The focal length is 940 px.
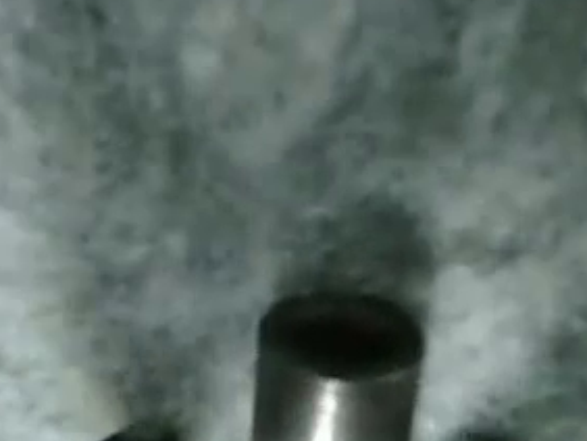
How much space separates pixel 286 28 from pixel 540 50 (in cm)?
2.6

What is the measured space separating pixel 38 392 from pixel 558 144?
7.2 cm

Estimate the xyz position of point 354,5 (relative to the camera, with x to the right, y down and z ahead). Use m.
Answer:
(0.006, -0.022, 0.096)

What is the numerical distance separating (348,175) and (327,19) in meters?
0.02

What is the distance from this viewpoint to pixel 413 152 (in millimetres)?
102

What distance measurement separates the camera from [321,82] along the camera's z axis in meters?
0.10

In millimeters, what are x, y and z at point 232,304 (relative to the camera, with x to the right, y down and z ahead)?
(-7, 10, 113)

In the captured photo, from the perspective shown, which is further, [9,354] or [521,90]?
[9,354]

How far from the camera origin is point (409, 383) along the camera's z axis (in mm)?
106

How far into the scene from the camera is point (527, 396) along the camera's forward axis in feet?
0.38

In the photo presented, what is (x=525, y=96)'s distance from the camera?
98 millimetres

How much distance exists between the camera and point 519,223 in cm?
10.5

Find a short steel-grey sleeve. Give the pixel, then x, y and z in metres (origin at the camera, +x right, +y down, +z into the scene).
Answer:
(334, 423), at (0.005, 0.023, 0.106)

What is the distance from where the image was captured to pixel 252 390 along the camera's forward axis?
0.388 ft

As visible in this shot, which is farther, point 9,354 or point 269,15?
point 9,354

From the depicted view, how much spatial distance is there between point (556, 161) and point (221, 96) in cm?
3.6

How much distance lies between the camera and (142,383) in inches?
4.70
